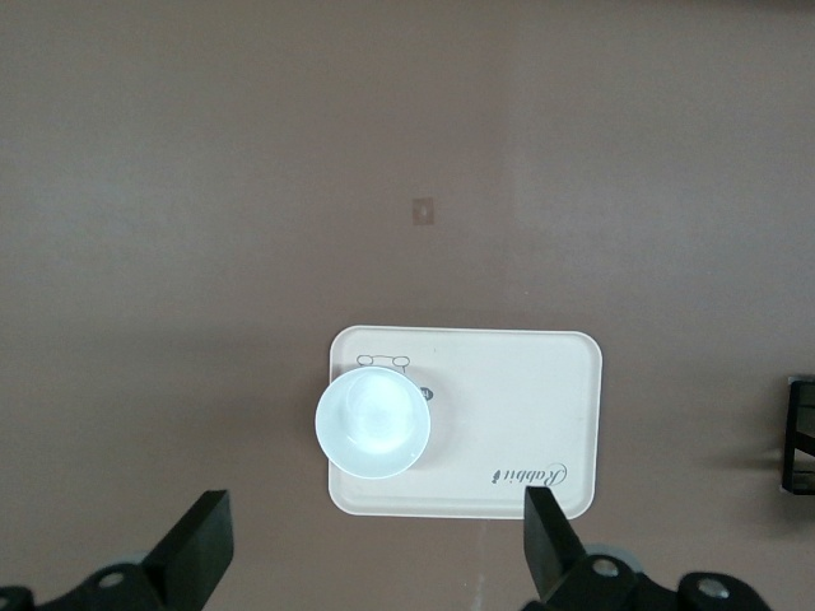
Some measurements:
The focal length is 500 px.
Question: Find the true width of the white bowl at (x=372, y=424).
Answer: around 12.0 cm

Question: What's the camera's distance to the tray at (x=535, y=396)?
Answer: around 56.3 cm

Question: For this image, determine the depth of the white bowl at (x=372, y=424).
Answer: around 55.1 cm

